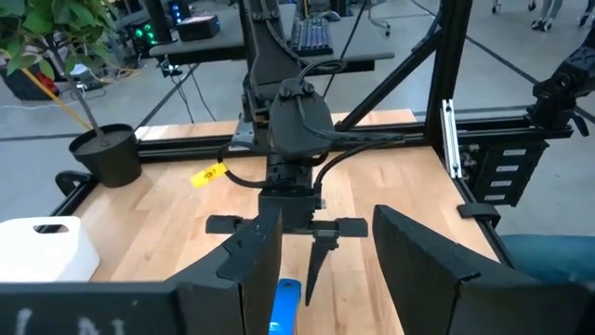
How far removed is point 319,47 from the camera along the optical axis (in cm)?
100.7

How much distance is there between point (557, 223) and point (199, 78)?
11.794ft

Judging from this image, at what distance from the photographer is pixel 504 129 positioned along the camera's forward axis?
64.8 centimetres

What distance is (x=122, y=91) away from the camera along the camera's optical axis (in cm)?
374.6

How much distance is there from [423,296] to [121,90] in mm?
4485

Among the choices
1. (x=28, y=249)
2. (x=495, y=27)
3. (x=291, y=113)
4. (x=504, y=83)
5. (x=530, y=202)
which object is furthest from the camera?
(x=495, y=27)

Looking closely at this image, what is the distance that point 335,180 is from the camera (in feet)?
1.94

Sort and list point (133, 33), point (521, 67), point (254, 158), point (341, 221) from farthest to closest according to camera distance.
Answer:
point (133, 33)
point (521, 67)
point (254, 158)
point (341, 221)

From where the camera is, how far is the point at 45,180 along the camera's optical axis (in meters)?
2.32

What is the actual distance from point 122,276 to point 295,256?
26.5 centimetres

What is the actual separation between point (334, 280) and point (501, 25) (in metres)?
5.79

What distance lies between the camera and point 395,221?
0.09m

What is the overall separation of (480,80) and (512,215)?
2.01m

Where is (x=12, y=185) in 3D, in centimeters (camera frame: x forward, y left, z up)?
(228.7, 220.7, -11.6)

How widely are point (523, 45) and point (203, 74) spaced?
4.13 meters

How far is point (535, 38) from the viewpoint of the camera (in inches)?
157.89

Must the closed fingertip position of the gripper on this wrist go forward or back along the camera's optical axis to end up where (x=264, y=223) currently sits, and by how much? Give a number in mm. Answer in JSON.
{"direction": "back", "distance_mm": 20}

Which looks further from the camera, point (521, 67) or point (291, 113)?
point (521, 67)

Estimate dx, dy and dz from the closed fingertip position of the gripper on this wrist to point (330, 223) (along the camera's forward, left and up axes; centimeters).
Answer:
(22.8, -2.4, -4.1)

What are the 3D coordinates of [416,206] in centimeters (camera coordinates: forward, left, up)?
(51.7, -20.0, -6.1)

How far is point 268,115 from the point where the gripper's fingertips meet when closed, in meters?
0.26

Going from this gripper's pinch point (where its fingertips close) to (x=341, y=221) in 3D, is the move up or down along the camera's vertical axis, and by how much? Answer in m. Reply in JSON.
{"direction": "down", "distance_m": 0.037}

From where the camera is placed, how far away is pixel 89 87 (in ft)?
12.87

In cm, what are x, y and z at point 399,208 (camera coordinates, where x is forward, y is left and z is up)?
(51.6, -17.1, -6.6)

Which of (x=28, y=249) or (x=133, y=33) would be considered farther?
(x=133, y=33)

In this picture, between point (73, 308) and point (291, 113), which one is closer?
point (73, 308)

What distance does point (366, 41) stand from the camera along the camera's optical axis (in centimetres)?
109.7
